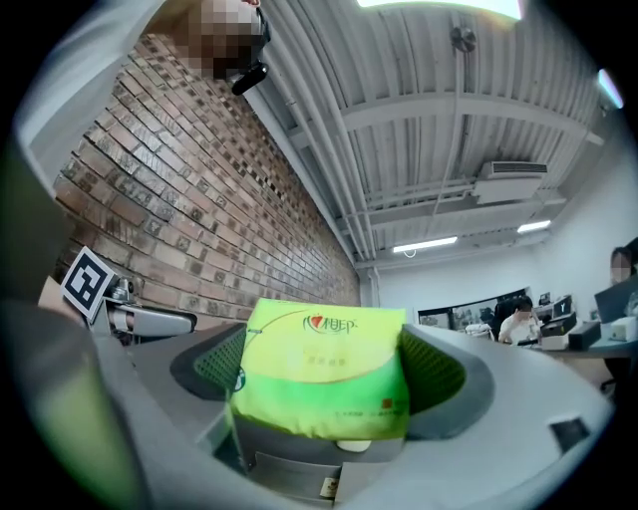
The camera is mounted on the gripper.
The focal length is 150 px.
farther one between pixel (411,255) and pixel (315,268) - pixel (411,255)
depth at pixel (293,179) - 1.23 m
measured depth of pixel (430,171) - 1.64 m
depth to pixel (375,174) - 1.86 m
